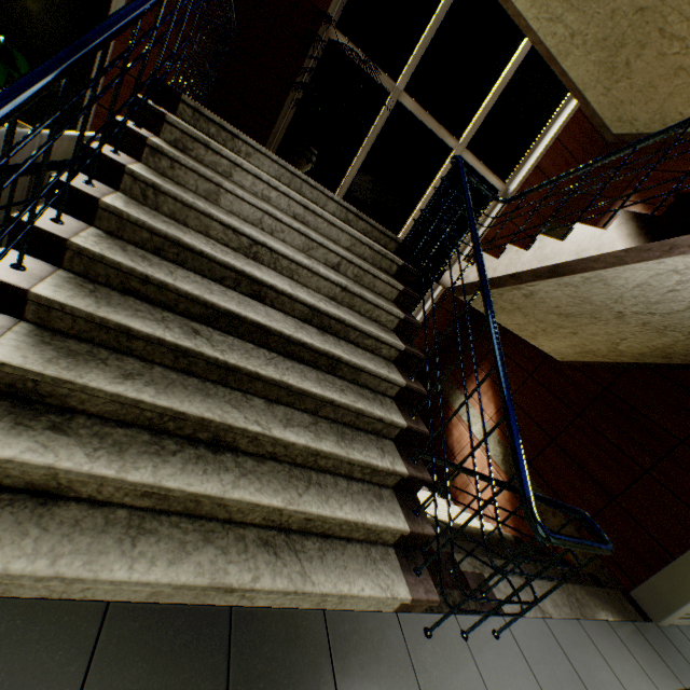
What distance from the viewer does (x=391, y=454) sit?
2.40 meters

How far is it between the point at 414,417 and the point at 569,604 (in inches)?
88.3

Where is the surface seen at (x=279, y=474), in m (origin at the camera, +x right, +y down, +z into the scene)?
(-0.36, 0.72, 1.92)

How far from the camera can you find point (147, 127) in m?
2.49

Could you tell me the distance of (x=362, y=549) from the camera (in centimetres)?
204

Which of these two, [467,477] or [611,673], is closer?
[611,673]

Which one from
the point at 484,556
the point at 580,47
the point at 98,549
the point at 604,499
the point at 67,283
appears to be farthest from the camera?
the point at 580,47

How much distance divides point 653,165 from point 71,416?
13.5 ft

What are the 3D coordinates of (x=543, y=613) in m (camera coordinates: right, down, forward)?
(1.57, 2.12, 2.72)

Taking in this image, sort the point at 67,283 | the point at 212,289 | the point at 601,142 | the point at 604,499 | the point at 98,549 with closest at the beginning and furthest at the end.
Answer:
1. the point at 98,549
2. the point at 67,283
3. the point at 212,289
4. the point at 604,499
5. the point at 601,142

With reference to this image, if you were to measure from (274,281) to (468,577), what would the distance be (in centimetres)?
261

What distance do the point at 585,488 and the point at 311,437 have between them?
4.32m

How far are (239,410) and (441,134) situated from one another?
5702 mm

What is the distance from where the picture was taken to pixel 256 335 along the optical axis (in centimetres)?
222

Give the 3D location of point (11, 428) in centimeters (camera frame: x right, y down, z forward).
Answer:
(-131, 33, 135)

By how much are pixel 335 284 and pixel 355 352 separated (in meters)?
0.58

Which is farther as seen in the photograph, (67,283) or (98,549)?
(67,283)

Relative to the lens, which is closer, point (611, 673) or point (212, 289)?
point (212, 289)

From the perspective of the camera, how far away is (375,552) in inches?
81.5

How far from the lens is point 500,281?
139 inches

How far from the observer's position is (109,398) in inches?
60.6

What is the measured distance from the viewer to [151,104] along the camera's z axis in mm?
2426

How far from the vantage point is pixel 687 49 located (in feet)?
12.5
